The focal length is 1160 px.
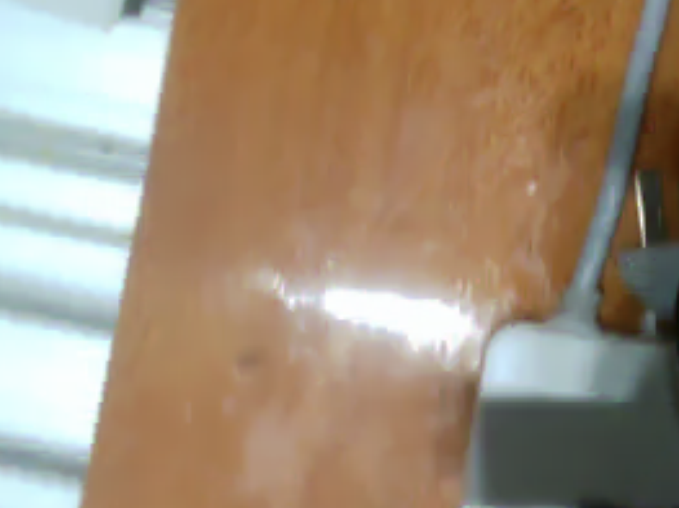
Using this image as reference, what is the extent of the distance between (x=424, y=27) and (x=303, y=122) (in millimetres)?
48

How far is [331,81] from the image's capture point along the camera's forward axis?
0.367m

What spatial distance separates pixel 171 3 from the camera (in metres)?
0.373

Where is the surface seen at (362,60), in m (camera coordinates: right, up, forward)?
(0.007, 0.060, 0.367)

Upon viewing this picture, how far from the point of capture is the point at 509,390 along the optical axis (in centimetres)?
33.4

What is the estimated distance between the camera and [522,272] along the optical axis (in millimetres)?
361

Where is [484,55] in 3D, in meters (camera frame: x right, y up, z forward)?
(0.045, 0.062, 0.363)

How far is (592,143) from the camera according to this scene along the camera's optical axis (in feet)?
1.180

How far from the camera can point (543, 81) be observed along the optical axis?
1.186 ft

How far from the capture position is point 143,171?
1.227ft

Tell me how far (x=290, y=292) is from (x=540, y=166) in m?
0.088

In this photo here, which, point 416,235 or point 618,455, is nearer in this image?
point 618,455

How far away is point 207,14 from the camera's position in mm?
371

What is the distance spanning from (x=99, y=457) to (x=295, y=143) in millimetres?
115

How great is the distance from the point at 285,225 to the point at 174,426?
7.2 centimetres

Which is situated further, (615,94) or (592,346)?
(615,94)

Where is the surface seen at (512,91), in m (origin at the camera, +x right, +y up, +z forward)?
(0.054, 0.051, 0.362)

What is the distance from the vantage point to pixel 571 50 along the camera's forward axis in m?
0.361

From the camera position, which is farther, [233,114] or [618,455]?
[233,114]

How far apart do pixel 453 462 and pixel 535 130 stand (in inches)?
4.24
